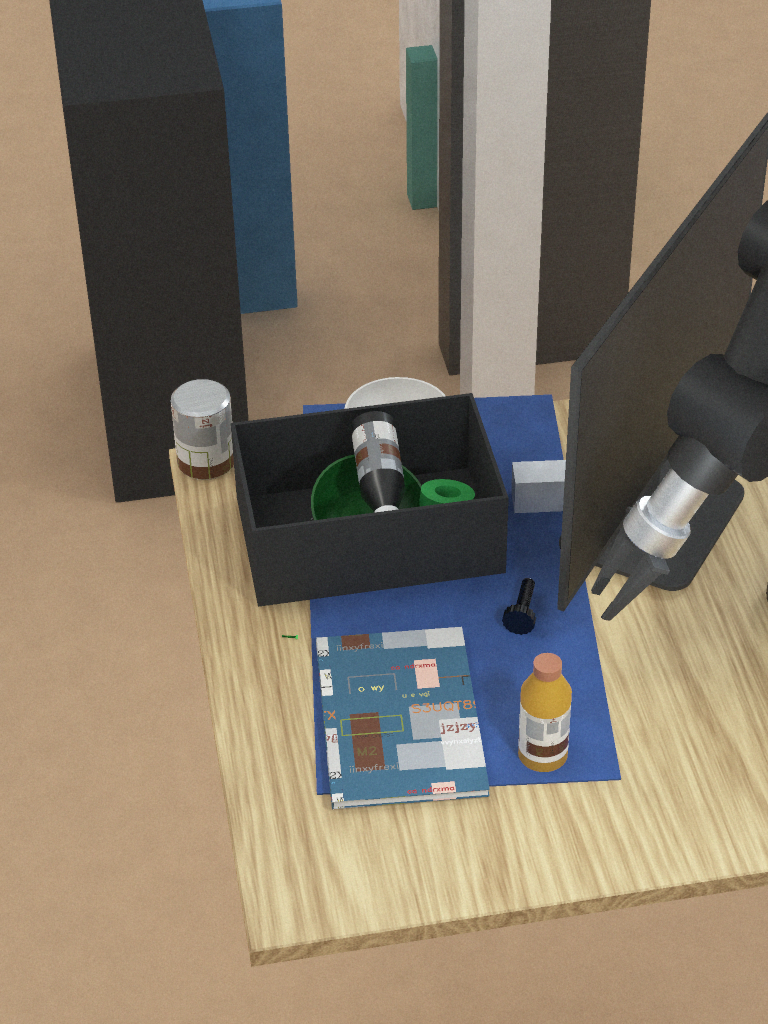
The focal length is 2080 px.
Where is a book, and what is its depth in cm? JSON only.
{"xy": [400, 718], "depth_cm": 230.0}
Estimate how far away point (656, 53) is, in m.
5.258
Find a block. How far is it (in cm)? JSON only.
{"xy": [538, 486], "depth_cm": 254.3}
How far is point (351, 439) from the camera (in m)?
2.566
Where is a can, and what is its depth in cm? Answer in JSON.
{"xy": [202, 429], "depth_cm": 257.1}
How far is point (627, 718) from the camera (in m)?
2.315
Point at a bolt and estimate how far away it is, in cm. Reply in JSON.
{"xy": [521, 611], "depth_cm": 238.6}
